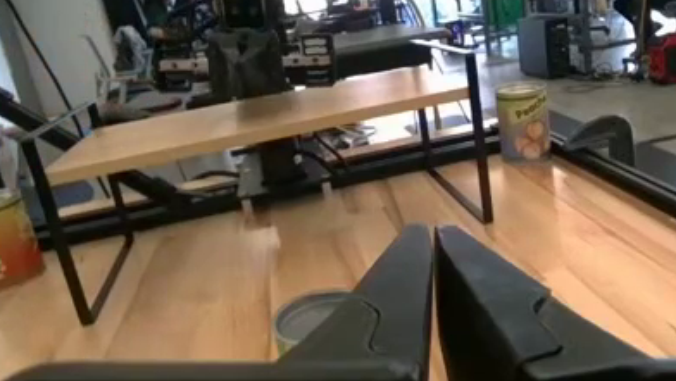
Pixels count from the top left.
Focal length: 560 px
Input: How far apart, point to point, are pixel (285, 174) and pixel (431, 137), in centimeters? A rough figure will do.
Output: I get 23 cm.
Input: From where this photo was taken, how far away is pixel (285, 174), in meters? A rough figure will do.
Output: Depth: 0.77 m.
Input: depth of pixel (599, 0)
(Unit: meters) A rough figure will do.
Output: 4.67 m, roughly.
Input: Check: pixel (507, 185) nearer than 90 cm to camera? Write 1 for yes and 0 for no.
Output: 1
